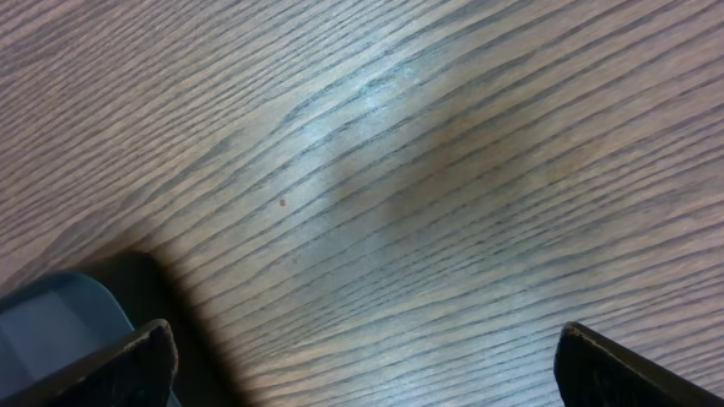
Q1. Work out how far the surface at (619, 255) is from the camera's viewpoint.
A1. 19.4 centimeters

Q2. What's the z-distance of the surface at (158, 218) from the camera?
A2. 22.1 centimeters

Q3. Estimate the distance that separates the surface at (619, 255) and the surface at (125, 358).
A3. 20.8 centimeters

Q4. I need to know: is the surface at (545, 384) nearer the camera than the surface at (125, 358) is? Reply YES or NO.
A4. NO

Q5. The surface at (696, 369) — depth?
A5. 20.4 centimeters

